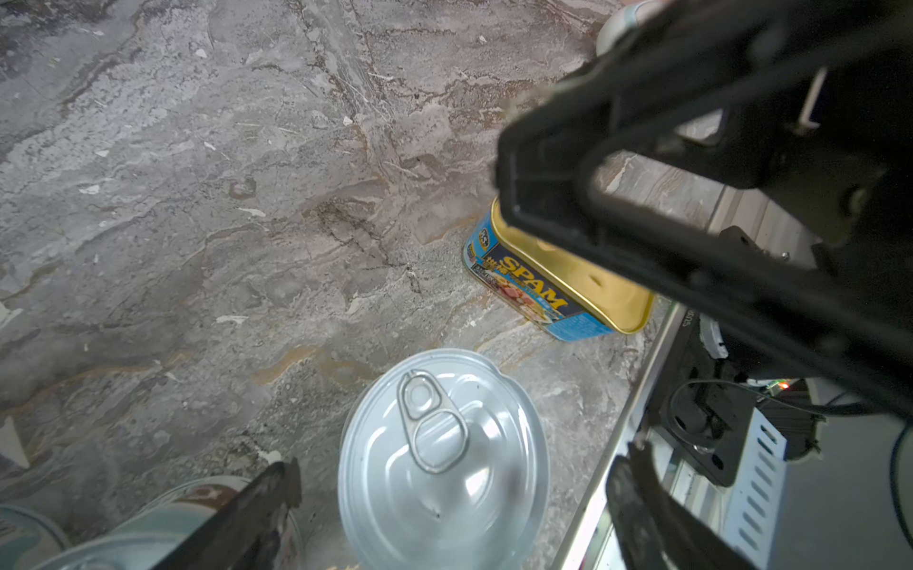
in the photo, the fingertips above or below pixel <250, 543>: Above.
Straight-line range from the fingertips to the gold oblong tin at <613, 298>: 12 cm.
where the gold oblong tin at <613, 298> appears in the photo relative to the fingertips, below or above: Above.
